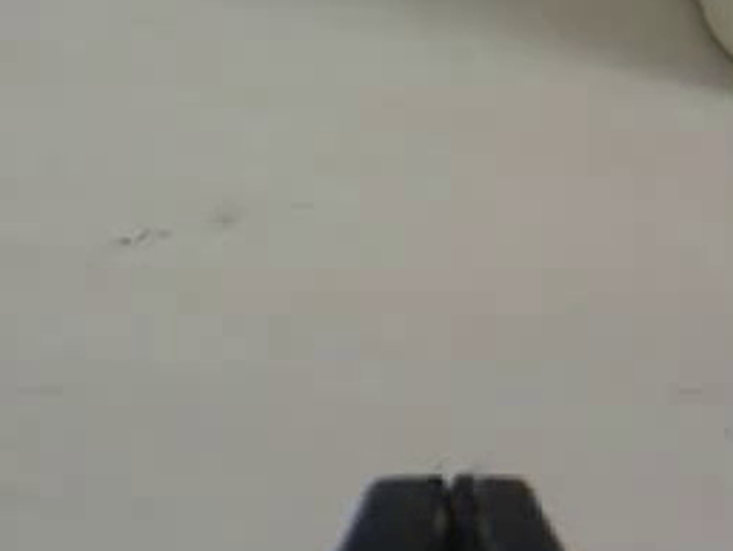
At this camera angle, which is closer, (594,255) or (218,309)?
(218,309)

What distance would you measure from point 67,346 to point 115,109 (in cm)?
9.3

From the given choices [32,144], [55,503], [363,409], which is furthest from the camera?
[32,144]

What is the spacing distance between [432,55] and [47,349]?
18.2cm

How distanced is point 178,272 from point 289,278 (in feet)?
0.095

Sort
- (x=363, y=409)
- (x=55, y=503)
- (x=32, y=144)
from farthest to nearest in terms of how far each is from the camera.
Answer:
(x=32, y=144)
(x=363, y=409)
(x=55, y=503)

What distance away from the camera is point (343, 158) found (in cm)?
41.4

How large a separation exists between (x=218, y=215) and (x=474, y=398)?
87 mm

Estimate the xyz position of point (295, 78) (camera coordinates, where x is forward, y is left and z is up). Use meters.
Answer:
(0.438, 0.022, 0.062)

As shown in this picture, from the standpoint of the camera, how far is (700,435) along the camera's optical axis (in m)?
0.364

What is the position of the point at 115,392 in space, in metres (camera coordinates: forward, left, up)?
(0.334, 0.058, -0.027)

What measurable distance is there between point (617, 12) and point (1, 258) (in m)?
0.257

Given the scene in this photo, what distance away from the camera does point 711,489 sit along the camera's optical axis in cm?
35.1

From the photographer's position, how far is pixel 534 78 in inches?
18.42

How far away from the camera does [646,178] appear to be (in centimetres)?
44.0

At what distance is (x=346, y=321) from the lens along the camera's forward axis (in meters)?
0.367

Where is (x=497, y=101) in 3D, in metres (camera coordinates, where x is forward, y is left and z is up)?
(0.454, -0.043, 0.057)

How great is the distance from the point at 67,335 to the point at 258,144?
0.094 metres

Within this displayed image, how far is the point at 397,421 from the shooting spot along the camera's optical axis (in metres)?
0.346

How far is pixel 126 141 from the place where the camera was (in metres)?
0.399

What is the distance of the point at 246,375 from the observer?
1.135 feet

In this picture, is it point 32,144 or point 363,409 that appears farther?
point 32,144
